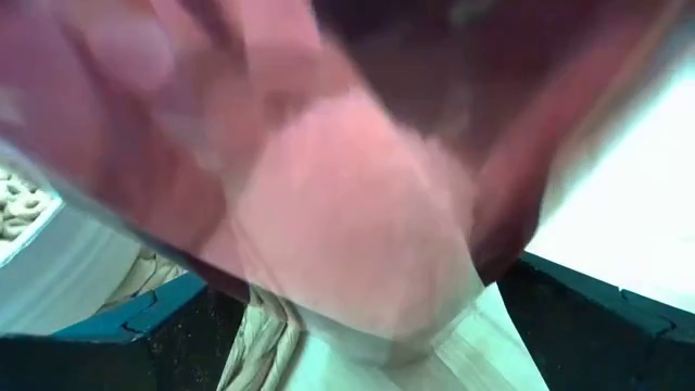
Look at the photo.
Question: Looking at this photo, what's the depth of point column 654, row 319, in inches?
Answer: Depth: 2.4 in.

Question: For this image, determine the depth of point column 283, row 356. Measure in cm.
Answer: Point column 283, row 356 sits about 14.7 cm away.

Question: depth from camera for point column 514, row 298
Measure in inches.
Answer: Around 3.8 in.

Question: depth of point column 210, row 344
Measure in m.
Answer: Roughly 0.082 m.

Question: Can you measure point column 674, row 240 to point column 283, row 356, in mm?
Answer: Around 190 mm, point to point.

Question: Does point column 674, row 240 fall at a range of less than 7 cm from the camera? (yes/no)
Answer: No

